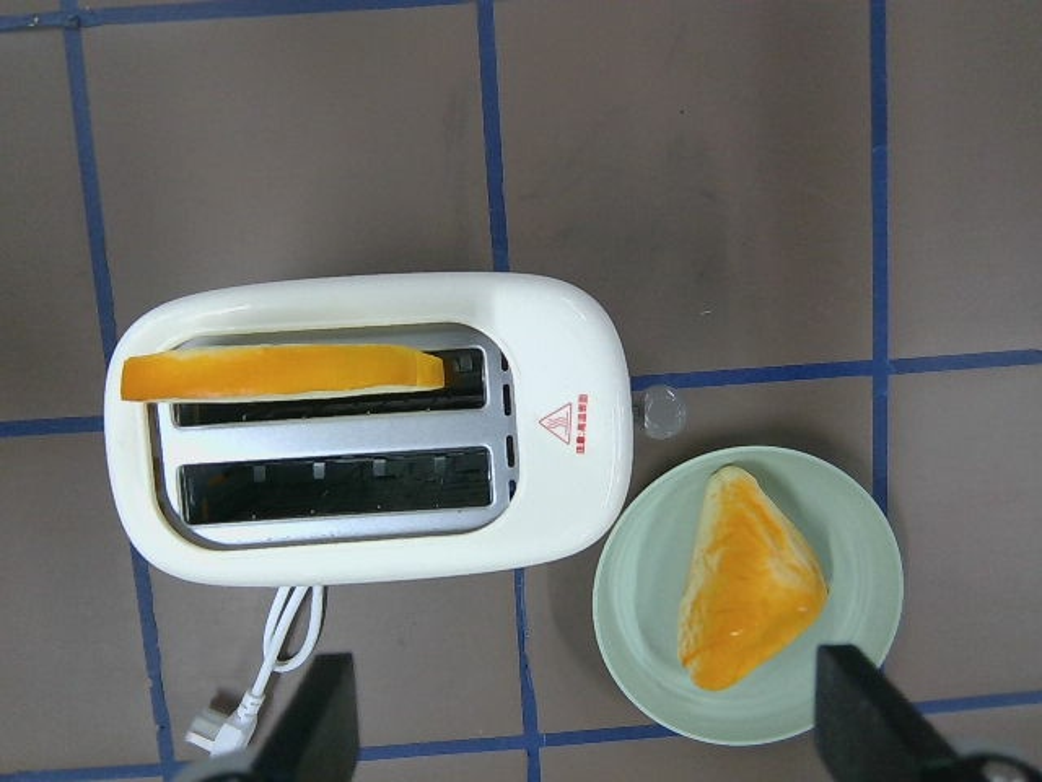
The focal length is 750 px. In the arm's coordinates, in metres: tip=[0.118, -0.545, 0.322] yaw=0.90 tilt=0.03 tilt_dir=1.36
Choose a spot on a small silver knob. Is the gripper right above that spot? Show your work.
Small silver knob: pixel (660, 409)
Spot straight below the gripper: (545, 499)
Error right in the picture ~ 0.054 m
Error up in the picture ~ 0.035 m
Picture right, in the arm's axes = (cos(yaw), sin(yaw)) = (cos(0.90), sin(0.90)) = (0.622, 0.783)
Picture up, in the arm's axes = (-sin(yaw), cos(yaw)) = (-0.783, 0.622)
Move = error right * picture right + error up * picture up = 0.054 * (0.622, 0.783) + 0.035 * (-0.783, 0.622) = (0.006, 0.064) m
New position = tip + move = (0.118, -0.545) + (0.006, 0.064) = (0.124, -0.481) m
Length of the move = sqrt(0.006**2 + 0.064**2) = 0.064 m
Lined up (within 0.02 m)? 0.064 >= 0.02, so no
